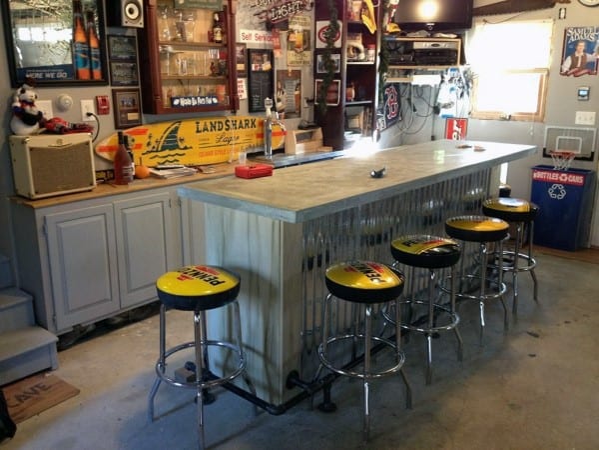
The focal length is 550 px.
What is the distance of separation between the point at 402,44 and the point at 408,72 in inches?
15.8

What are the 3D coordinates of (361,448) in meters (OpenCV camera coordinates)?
(0.26, 0.93, 2.32)

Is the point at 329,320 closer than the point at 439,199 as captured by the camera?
Yes

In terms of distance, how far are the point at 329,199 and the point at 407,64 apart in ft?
11.4

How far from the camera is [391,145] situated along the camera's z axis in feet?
20.0

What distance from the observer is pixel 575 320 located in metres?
3.60

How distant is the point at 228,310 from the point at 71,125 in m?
1.53

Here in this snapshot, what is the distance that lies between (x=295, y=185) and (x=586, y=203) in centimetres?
355

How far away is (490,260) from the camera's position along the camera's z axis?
14.2 ft

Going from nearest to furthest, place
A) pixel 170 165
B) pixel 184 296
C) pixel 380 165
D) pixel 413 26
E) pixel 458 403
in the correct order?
pixel 184 296 → pixel 458 403 → pixel 380 165 → pixel 170 165 → pixel 413 26

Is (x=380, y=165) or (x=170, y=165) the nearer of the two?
(x=380, y=165)

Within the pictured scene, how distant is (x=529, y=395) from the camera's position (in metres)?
2.73

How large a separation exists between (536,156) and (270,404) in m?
3.93

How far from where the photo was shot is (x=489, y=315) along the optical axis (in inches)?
144

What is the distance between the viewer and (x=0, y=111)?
3051mm

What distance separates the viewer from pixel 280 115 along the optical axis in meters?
4.66

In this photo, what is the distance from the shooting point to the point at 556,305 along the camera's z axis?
3.83 meters

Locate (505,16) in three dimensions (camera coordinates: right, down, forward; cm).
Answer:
(198, -200, 532)

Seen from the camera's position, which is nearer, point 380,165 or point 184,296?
point 184,296

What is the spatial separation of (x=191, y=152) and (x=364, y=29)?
2.07m

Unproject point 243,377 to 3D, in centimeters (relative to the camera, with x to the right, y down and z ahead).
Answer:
(-27, 73, 265)

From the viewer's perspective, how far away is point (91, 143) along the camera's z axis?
320 cm

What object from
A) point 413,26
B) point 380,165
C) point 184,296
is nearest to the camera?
point 184,296
